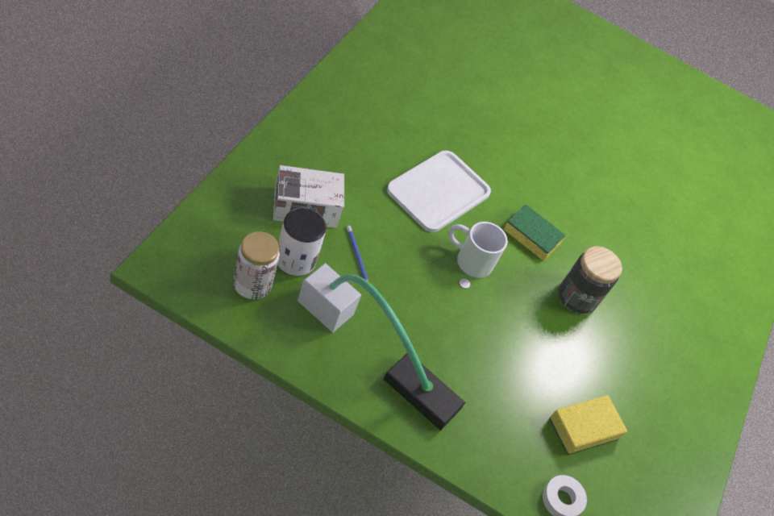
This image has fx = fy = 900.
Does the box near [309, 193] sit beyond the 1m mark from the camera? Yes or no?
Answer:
yes
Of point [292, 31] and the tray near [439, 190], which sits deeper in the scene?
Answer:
point [292, 31]
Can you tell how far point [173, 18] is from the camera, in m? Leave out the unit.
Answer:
2.9
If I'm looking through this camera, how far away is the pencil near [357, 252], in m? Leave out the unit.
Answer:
1.7
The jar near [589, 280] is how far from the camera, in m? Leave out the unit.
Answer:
1.6
